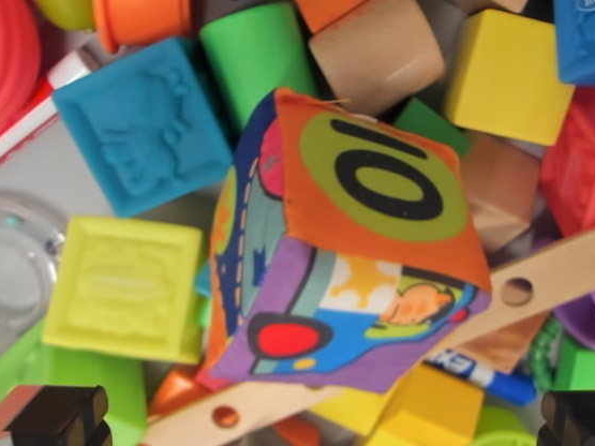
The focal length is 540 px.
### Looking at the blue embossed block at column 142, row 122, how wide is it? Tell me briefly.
Roughly 5.5 cm.

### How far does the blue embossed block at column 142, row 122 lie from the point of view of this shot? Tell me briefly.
21.6 cm from the camera.

